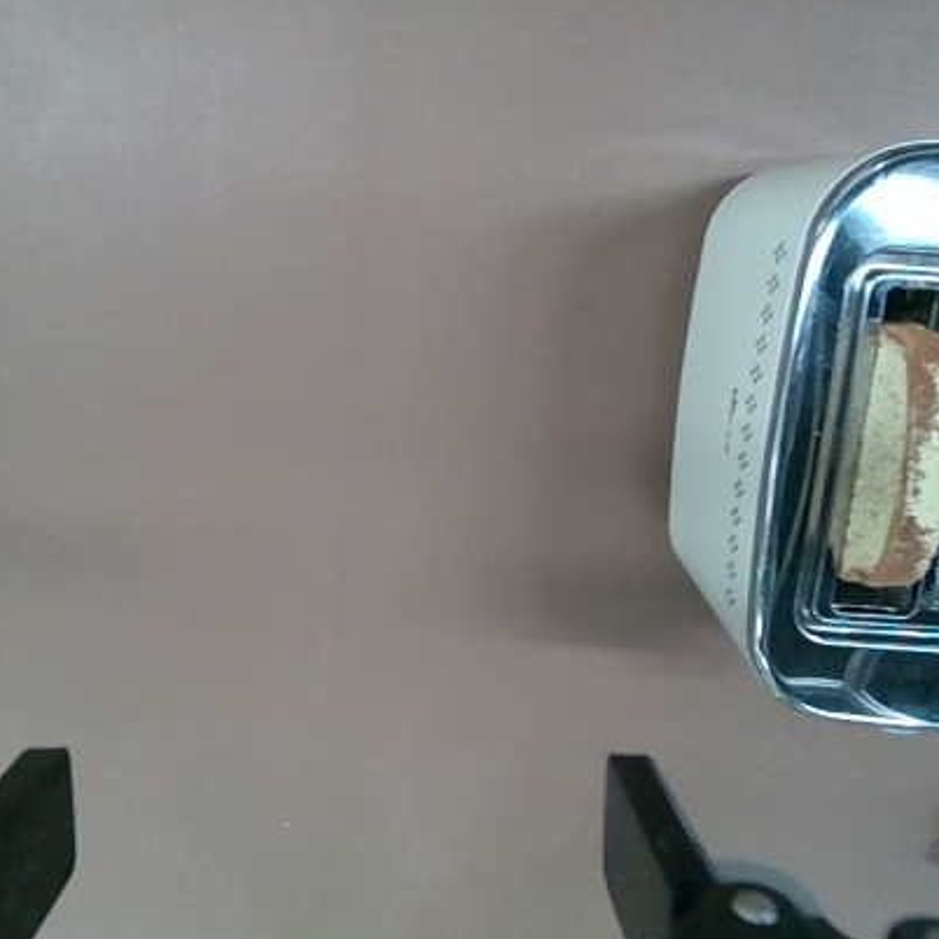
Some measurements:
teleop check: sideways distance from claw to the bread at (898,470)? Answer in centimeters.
20.4 centimetres right, approximately.
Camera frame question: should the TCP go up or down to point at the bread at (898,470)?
That's a move up.
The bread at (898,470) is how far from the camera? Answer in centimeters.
That's 35.0 centimetres.
